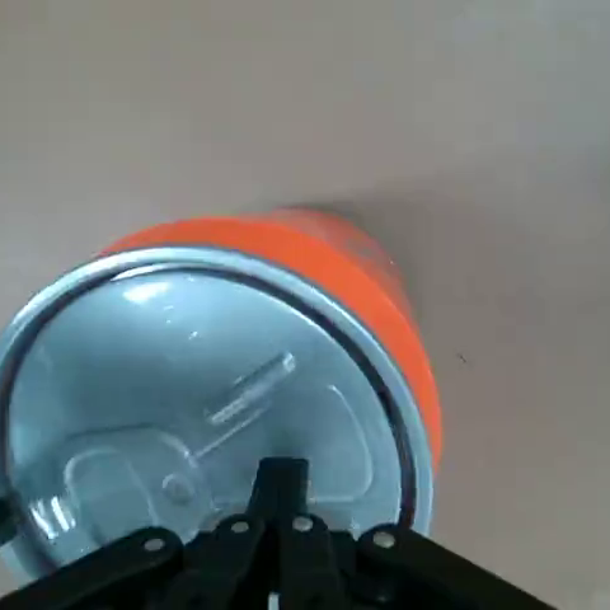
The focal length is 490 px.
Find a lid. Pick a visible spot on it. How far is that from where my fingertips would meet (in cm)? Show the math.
Where the fingertips would meet: at (287, 479), depth ≈ 15.6 cm
Lid: at (169, 378), depth ≈ 15.7 cm
Forward = object depth - fingertip depth = 15.7 - 15.6 = 0.1 cm
Right of the fingertips ≈ -3.8 cm
Down from the fingertips ≈ -3.2 cm
Distance = √(forward² + right² + down²) = √(0.1² + (-3.8)² + (-3.2)²) = 5.0 cm
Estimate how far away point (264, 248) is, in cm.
15.3
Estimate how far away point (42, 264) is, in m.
0.382
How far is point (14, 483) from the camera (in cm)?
17.1
